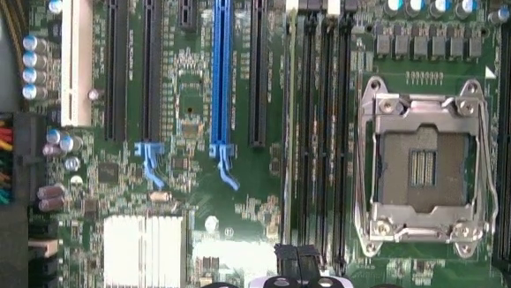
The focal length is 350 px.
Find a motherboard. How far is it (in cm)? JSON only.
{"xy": [346, 94], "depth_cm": 19.9}
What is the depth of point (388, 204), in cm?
19.9
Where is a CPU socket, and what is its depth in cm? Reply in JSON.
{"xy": [424, 186], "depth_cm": 19.9}
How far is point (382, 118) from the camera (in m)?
0.194
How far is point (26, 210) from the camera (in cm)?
19.9
